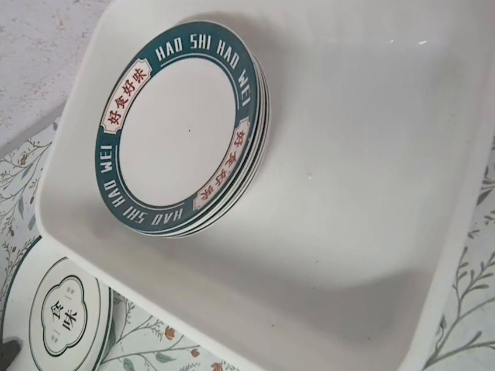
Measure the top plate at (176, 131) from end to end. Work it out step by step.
Actual size ≈ 17.8 cm
Opposite edges: (138, 231), (217, 24)
Size in pixels = √((217 - 138)² + (231 - 24)²) = 222 px
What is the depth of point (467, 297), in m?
0.23
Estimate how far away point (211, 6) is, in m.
0.35
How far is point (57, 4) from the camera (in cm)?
44.9
